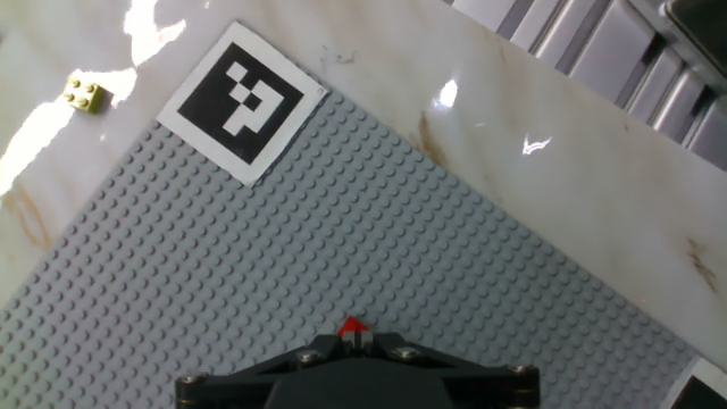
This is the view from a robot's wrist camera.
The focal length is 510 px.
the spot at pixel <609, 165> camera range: 29 centimeters
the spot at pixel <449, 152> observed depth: 29 centimeters
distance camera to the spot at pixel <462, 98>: 29 centimeters
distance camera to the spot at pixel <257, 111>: 29 centimeters
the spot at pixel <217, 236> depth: 28 centimeters
